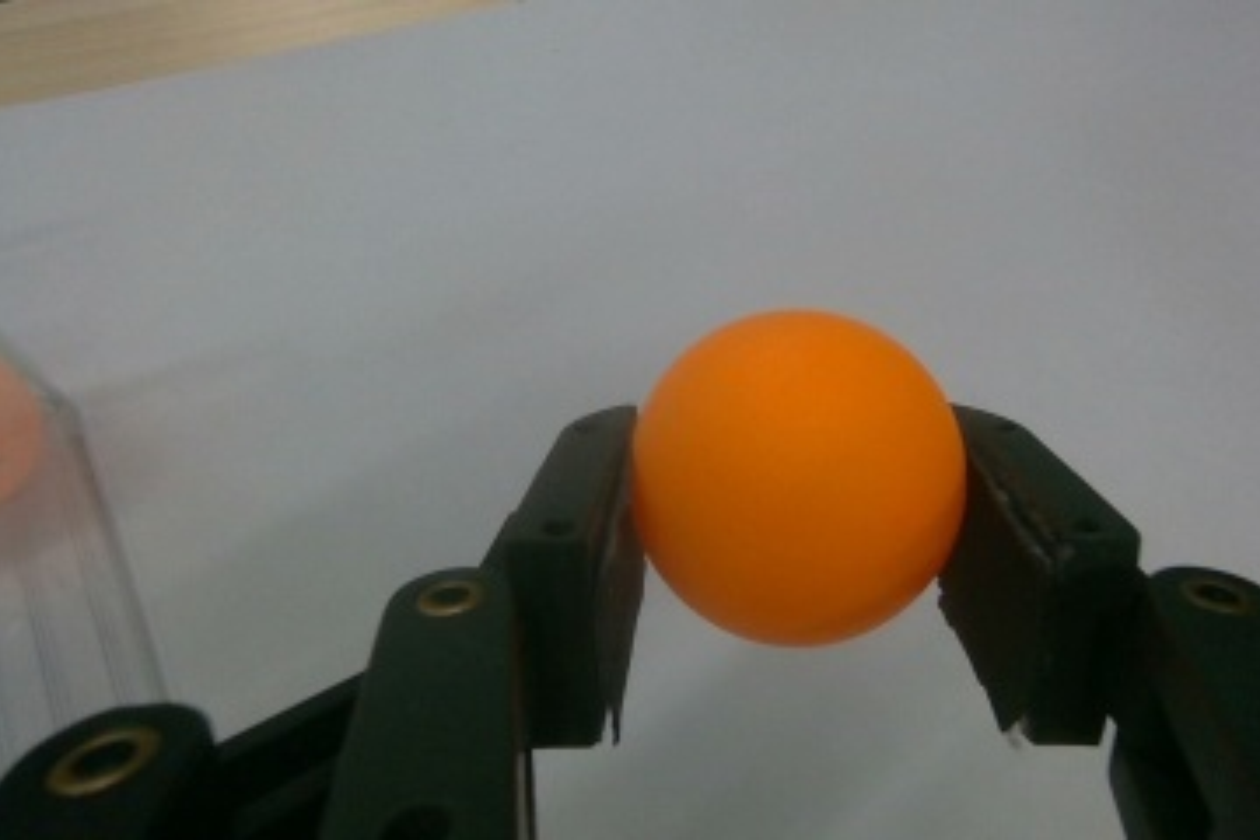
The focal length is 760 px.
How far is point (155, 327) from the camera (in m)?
0.199
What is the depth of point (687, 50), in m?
0.304
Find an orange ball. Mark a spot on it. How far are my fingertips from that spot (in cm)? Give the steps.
Where the fingertips would meet: at (778, 470), depth ≈ 11.4 cm
Orange ball: at (5, 404), depth ≈ 15.3 cm
Forward = object depth - fingertip depth = 15.3 - 11.4 = 3.9 cm
Right of the fingertips ≈ -15.4 cm
Down from the fingertips ≈ -1.1 cm
Distance = √(forward² + right² + down²) = √(3.9² + (-15.4)² + (-1.1)²) = 15.9 cm
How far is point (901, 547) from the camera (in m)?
0.071
